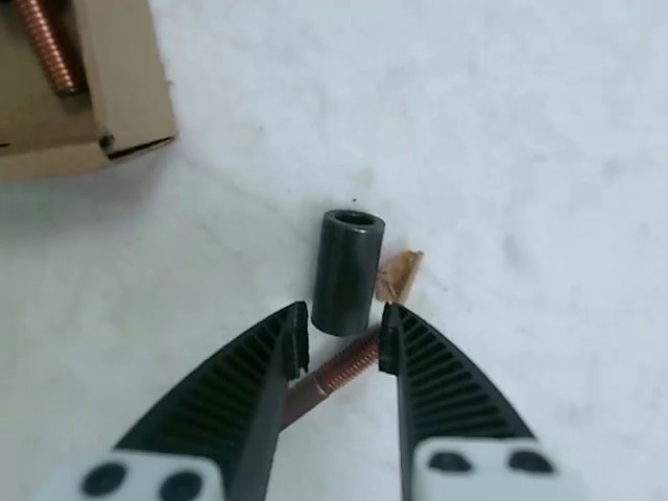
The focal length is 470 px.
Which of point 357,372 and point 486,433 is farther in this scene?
point 357,372

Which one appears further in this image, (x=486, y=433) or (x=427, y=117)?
(x=427, y=117)

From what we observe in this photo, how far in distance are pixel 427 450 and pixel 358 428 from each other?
0.095m

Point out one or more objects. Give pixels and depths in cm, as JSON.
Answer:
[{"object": "small brown scrap", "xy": [399, 273], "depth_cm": 14.1}, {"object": "black sleeve", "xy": [347, 271], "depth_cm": 13.1}]

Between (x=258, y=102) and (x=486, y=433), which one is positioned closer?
(x=486, y=433)

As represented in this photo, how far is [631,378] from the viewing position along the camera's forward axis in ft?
0.500

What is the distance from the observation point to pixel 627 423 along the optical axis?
6.24 inches

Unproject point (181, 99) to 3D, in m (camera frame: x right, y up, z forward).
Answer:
(-0.045, 0.042, 0.131)

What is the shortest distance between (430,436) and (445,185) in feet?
0.243

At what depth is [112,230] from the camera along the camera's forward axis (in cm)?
14.6

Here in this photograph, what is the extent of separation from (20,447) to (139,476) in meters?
0.151

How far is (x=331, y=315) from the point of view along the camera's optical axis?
0.136 meters

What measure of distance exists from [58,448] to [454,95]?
0.189 metres

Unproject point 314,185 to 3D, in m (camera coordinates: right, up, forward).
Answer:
(-0.008, 0.019, 0.137)

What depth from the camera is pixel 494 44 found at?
121 millimetres

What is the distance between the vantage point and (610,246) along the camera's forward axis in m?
0.137

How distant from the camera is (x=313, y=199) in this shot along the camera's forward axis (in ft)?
0.456

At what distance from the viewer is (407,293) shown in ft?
0.472
